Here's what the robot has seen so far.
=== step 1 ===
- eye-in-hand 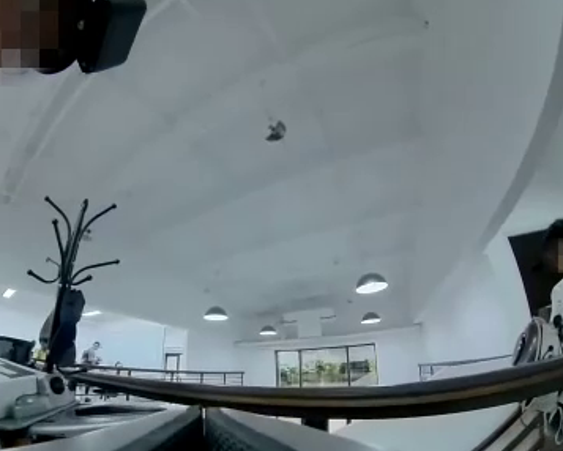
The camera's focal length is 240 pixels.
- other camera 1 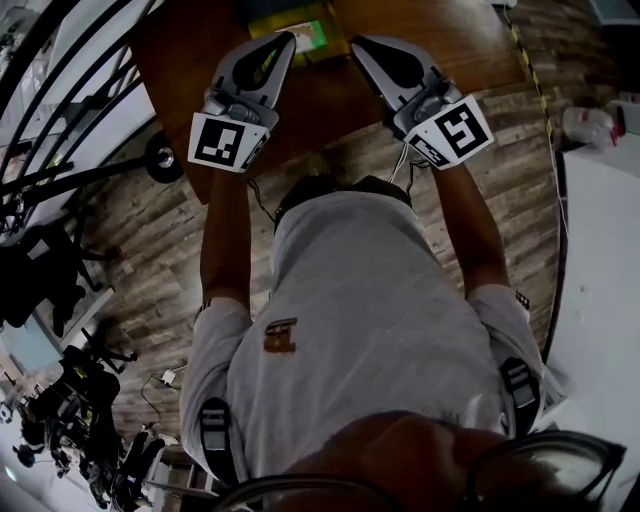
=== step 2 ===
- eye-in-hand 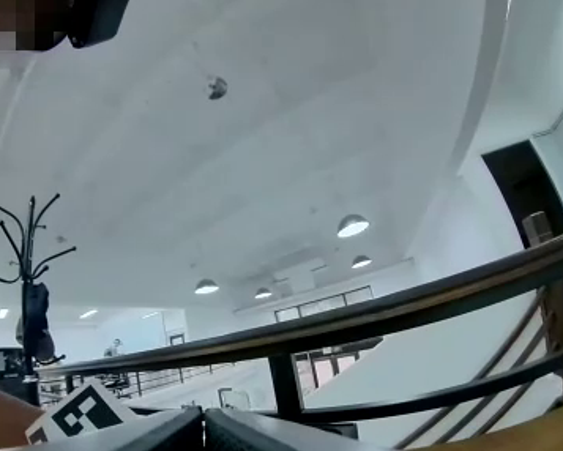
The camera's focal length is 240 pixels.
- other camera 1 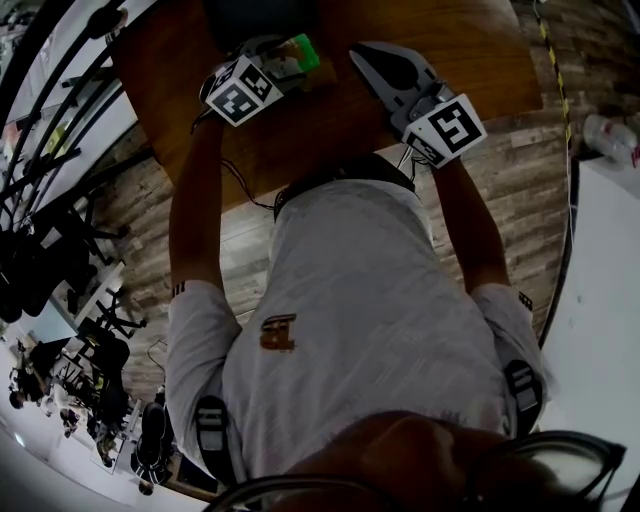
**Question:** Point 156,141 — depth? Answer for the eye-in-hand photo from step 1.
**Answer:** about 3.10m

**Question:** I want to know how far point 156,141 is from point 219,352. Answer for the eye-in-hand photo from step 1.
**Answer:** about 6.58m

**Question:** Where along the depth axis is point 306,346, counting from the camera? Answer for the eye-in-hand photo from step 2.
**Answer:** about 0.53m

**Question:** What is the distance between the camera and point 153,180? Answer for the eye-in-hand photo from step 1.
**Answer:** about 3.59m

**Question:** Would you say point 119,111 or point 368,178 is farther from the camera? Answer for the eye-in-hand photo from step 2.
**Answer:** point 368,178

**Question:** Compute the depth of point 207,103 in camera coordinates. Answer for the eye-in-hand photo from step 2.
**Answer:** about 3.22m

